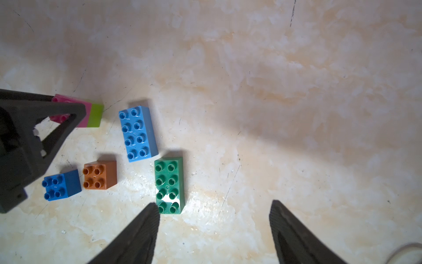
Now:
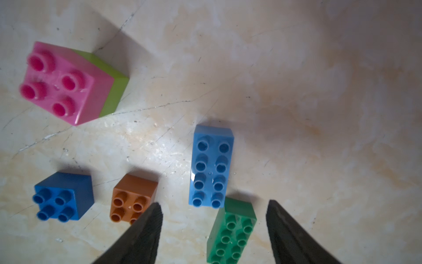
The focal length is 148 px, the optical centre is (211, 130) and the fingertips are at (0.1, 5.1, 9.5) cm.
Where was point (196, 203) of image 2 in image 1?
[130, 156]
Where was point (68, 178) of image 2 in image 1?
[63, 172]
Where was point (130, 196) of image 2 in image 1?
[94, 167]
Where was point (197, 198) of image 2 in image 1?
[129, 153]
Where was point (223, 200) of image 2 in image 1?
[149, 151]
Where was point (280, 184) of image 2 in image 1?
[196, 134]
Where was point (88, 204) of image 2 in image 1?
[76, 190]
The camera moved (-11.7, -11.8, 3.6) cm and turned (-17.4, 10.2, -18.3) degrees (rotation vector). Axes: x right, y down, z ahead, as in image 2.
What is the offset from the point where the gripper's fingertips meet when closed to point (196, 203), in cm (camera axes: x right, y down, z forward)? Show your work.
Match in image 1: (130, 156)
Lens distortion: small
With the camera's turn undone = (130, 156) rotated by (17.4, -10.2, 18.3) degrees = (92, 76)
Shift in y = 76 - 203 = -127 px
Pixels from centre = 76 - 130 = -54 px
Depth = (focal length * move down - pixels from centre * move ahead) / shift = (148 * (-11.8) - (-54) * 3.6) / (-127) = (-1746.4 - (-194.4)) / (-127) = -1552 / (-127) = 12.2 cm
Right of the camera: about -1.2 cm
Down from the camera: about 5.7 cm
From the fingertips = (right, down, depth) - fingertips = (-1.2, 5.7, 12.2) - (0.1, 5.1, 9.5) = (-1.3, 0.6, 2.7) cm
Would the fingertips close on that exact spot? no
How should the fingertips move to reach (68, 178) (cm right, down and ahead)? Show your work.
Match in image 1: (63, 172)
Lens distortion: small
With the camera's turn undone = (63, 172) rotated by (17.4, -10.2, 18.3) degrees = (-4, 66)
Shift in y = 66 - 178 = -112 px
Pixels from centre = 66 - 130 = -64 px
Depth = (focal length * move down - pixels from centre * move ahead) / shift = (148 * (-11.8) - (-64) * 3.6) / (-112) = (-1746.4 - (-230.4)) / (-112) = -1516 / (-112) = 13.5 cm
Right of the camera: about -13.1 cm
Down from the camera: about 4.2 cm
From the fingertips = (right, down, depth) - fingertips = (-13.1, 4.2, 13.5) - (0.1, 5.1, 9.5) = (-13.2, -0.9, 4.0) cm
Would the fingertips close on that exact spot? no
